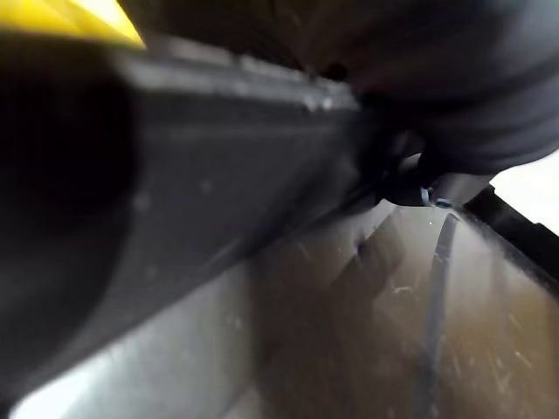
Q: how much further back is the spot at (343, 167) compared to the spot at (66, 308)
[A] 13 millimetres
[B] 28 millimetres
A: B
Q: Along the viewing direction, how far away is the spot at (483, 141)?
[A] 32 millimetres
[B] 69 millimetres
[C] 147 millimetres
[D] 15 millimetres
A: B
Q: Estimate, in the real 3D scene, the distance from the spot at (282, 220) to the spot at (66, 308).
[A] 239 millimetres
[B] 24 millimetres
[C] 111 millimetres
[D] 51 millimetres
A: D
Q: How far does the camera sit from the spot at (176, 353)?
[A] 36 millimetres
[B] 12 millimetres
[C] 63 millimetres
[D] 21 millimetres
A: C
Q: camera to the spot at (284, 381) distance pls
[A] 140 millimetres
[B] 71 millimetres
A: B
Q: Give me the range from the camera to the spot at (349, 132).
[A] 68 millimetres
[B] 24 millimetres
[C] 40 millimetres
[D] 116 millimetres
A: A
